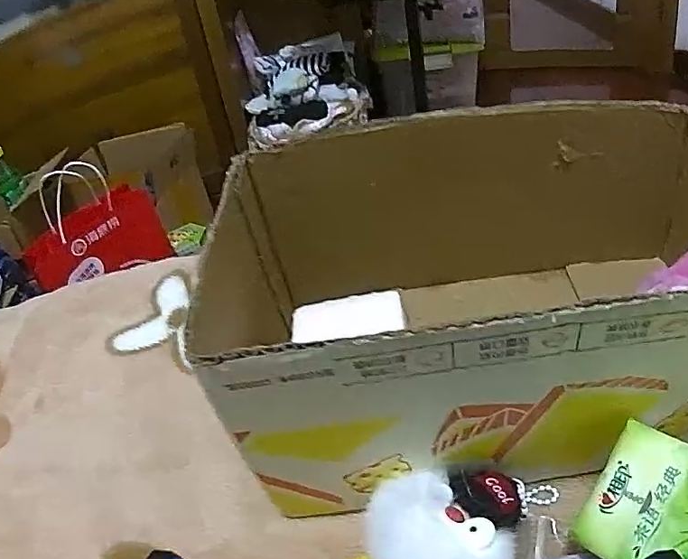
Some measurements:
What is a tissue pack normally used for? It holds tissues for wiping hands, faces or small spills.
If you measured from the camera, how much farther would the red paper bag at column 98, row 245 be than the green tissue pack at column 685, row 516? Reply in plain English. The depth gap between the green tissue pack at column 685, row 516 and the farther red paper bag at column 98, row 245 is 72 cm.
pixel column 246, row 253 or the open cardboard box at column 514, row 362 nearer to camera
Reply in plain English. Out of pixel column 246, row 253 and the open cardboard box at column 514, row 362, closest to the camera is the open cardboard box at column 514, row 362.
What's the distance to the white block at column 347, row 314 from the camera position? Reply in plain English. Seen from the camera, the white block at column 347, row 314 lies at a depth of 24 cm.
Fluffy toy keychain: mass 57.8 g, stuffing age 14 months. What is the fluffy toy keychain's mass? 57.8 g
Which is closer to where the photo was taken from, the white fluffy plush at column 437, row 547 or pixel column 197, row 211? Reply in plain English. Of the white fluffy plush at column 437, row 547 and pixel column 197, row 211, the shallower in depth is the white fluffy plush at column 437, row 547.
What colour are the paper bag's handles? White
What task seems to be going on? Items seem to be getting sorted into or out of a cardboard box.
